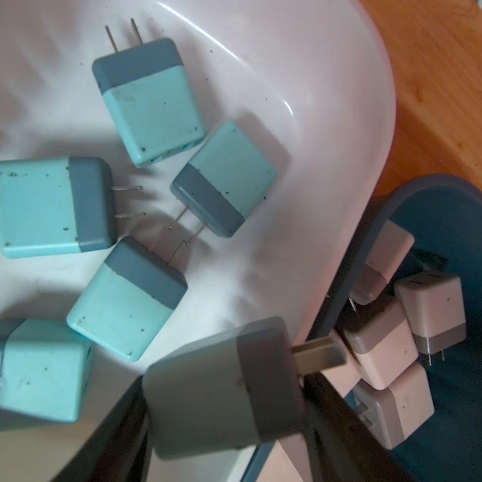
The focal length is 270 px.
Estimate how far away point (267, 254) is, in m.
0.163
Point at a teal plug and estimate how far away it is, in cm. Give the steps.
Position in the image: (139, 76)
Endpoints: (106, 105), (186, 72)
Size in pixels = √((186 − 106)² + (105 − 72)²) = 87 px
Real size ≈ 4.0 cm
Depth = focal length × real size ÷ size in pixels = 270 × 4.0 ÷ 87 = 12.4 cm
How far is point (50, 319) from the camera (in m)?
0.143
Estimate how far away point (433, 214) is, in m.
0.164
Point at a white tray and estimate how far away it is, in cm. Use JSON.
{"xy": [319, 117], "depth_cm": 15.1}
